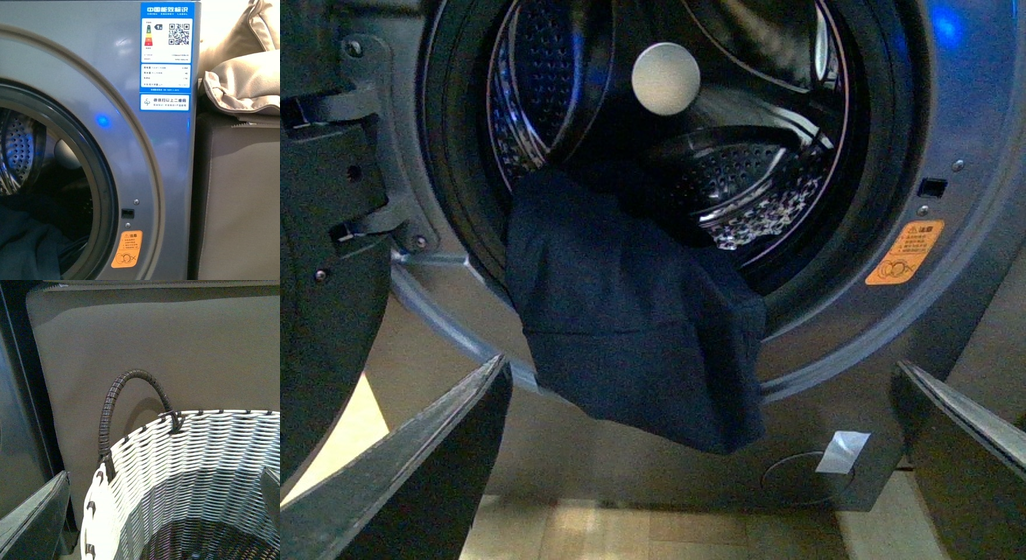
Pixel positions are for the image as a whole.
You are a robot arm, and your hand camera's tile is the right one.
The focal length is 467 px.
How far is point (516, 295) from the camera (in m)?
0.428
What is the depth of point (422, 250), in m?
0.417
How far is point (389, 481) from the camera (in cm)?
6.4
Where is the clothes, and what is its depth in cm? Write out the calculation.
Location: (631, 317)
Opposite edges: (507, 259), (760, 386)
Size in pixels = sqrt((760 - 507)^2 + (386 - 259)^2) = 283 px
True size ≈ 26.3 cm
Depth = focal length * true size / size in pixels = 467 * 26.3 / 283 = 43.4 cm
